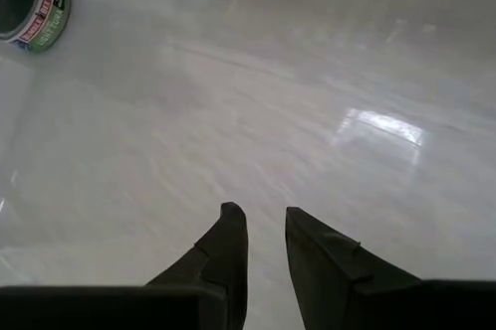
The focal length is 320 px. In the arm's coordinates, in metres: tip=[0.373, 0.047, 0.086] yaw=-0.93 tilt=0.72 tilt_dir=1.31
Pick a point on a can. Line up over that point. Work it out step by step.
Can: pixel (28, 7)
Spot straight below the gripper: (328, 219)
Gap right in the picture ≈ -0.254 m
Gap up in the picture ≈ 0.195 m
Picture right, in the arm's axes = (cos(yaw), sin(yaw)) = (cos(-0.93), sin(-0.93)) = (0.598, -0.802)
Picture up, in the arm's axes = (-sin(yaw), cos(yaw)) = (0.802, 0.598)
Move = gap right * picture right + gap up * picture up = -0.254 * (0.598, -0.802) + 0.195 * (0.802, 0.598) = (0.004, 0.320) m
New position = tip + move = (0.373, 0.047) + (0.004, 0.320) = (0.377, 0.367) m
Distance to move = sqrt(0.004^2 + 0.320^2) = 0.320 m
Lined up before the move (within 0.02 m)? 0.320 >= 0.02, so no
